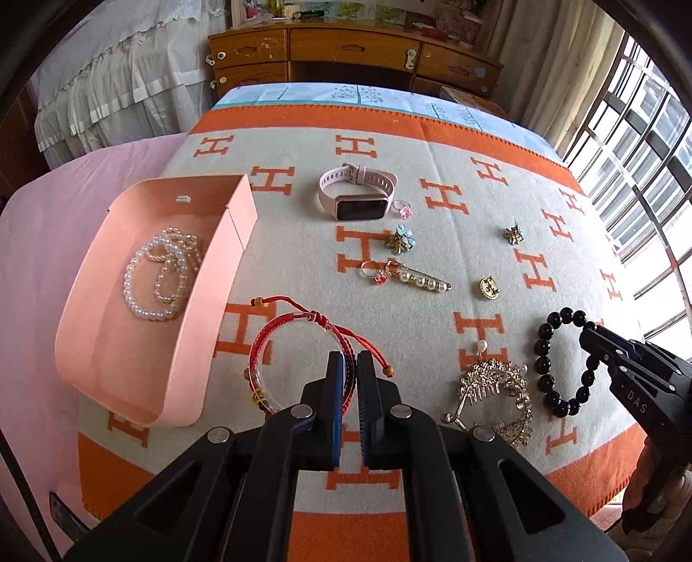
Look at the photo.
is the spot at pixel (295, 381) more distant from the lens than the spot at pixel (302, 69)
no

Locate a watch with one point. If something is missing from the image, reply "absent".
(355, 197)

